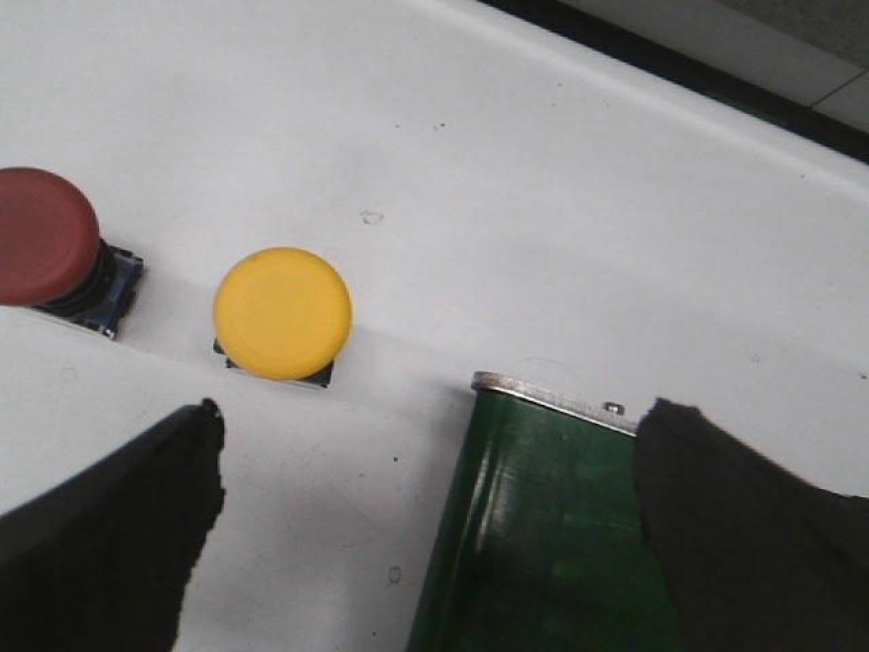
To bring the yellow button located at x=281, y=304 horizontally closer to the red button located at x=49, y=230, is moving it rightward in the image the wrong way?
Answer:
yes
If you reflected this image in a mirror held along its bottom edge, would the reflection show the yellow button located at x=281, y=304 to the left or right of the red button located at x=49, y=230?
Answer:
right
